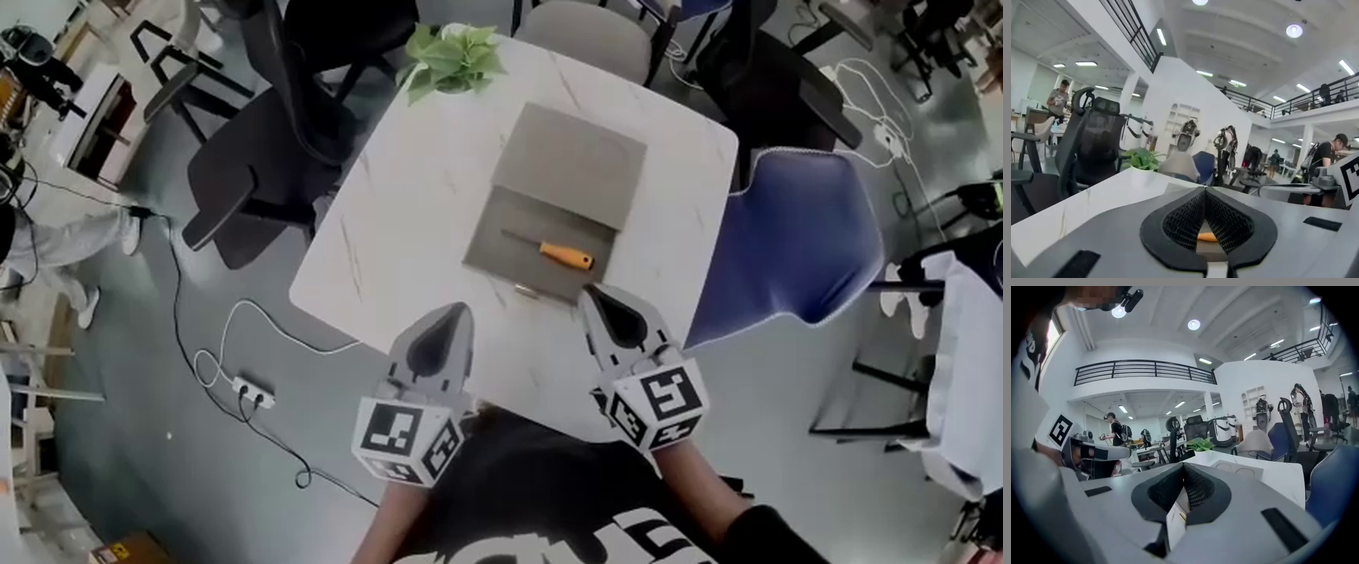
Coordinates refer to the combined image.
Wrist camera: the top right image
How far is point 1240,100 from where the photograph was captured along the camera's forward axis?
518.2cm

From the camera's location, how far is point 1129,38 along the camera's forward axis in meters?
2.212

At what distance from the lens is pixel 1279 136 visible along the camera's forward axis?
537.6cm

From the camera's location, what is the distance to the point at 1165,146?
10.797 ft

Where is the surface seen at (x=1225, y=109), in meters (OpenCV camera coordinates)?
(1.359, -1.022, 3.536)

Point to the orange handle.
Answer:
[1207,238]

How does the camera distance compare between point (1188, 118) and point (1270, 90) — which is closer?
point (1188, 118)

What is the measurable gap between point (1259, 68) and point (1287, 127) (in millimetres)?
3758

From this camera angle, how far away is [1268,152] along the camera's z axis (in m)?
5.834

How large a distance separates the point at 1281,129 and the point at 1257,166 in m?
3.036

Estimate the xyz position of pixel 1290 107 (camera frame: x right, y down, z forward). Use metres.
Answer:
(4.531, -1.343, 3.505)

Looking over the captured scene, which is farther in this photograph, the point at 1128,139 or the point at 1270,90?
the point at 1270,90

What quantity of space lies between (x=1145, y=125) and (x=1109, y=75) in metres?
3.175

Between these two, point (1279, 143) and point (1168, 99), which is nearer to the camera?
point (1168, 99)

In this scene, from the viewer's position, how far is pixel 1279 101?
6.279 metres

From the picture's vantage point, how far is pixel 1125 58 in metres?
2.294

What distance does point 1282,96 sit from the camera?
18.545 feet

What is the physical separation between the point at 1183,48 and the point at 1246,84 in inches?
188.80
